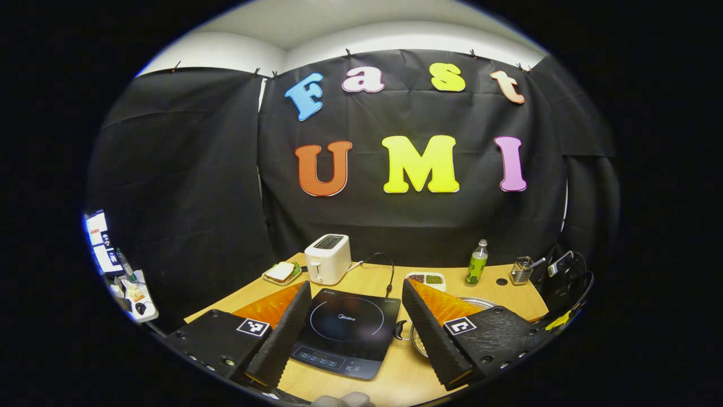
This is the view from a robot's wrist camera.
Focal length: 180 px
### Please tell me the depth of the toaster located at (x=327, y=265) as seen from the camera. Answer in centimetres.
56.8 centimetres

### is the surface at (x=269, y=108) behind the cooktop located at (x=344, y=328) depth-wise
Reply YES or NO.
YES

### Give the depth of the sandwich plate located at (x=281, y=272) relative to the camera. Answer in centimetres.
58.7 centimetres

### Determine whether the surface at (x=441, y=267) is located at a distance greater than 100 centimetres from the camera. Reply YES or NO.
NO

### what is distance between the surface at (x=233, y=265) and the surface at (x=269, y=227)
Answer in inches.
13.4 inches

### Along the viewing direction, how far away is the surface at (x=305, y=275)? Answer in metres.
0.645 metres

